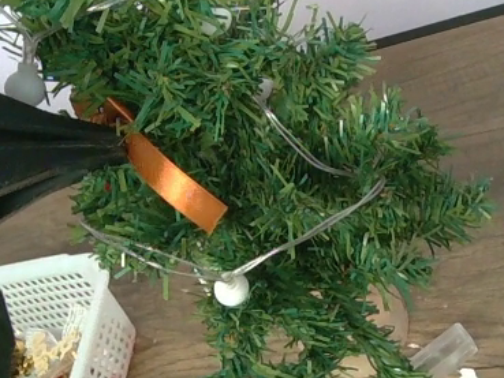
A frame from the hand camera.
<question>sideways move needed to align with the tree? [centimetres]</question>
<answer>Left by 3.6 cm.</answer>
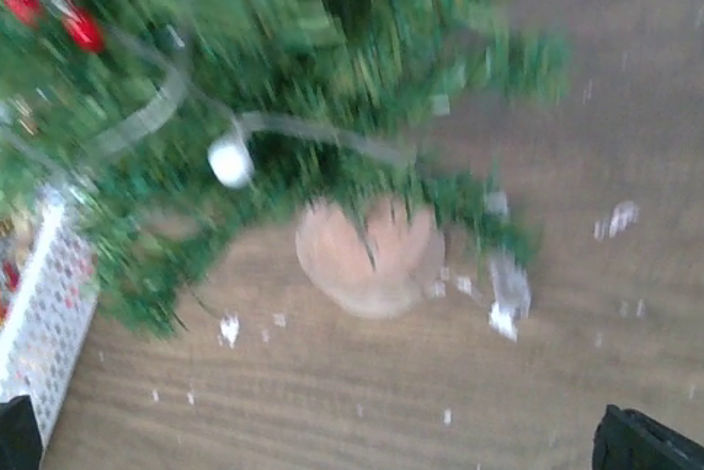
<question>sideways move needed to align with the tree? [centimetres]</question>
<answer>Left by 1.8 cm.</answer>
